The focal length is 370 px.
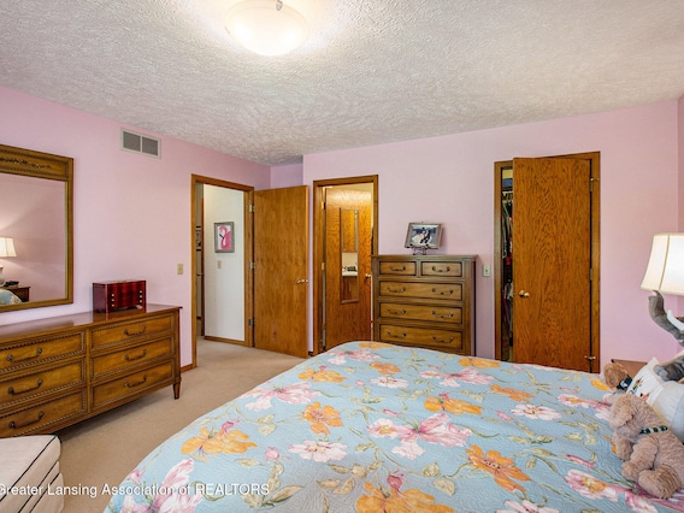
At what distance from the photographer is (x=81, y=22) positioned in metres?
1.89

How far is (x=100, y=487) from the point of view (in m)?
2.10

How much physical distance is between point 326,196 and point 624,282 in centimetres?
318

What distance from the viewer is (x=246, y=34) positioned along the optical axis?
69.6 inches

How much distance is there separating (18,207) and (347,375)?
2766mm

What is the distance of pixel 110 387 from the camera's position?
9.04 feet

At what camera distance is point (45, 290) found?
289cm

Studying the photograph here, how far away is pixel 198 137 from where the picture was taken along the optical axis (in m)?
3.92

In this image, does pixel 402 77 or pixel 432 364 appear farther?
pixel 402 77

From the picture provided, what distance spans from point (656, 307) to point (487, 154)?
7.92 ft

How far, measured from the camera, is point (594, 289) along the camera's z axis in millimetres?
3217

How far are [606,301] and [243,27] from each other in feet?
11.4

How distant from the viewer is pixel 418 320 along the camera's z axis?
3506 mm

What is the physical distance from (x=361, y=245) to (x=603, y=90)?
312cm

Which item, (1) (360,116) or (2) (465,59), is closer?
(2) (465,59)

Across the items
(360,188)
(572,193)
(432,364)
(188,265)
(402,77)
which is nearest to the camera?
(432,364)

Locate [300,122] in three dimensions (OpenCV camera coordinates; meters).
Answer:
(-0.38, -1.24, 3.41)

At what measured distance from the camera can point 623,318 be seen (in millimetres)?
3164

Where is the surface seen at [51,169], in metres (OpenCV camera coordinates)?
(-2.31, -0.69, 2.93)

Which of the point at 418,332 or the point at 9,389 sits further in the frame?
the point at 418,332

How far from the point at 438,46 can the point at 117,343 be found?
303cm

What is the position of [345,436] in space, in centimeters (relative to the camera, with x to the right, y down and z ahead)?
(1, 61, 125)

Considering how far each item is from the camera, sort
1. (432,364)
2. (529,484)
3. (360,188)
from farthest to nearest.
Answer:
1. (360,188)
2. (432,364)
3. (529,484)
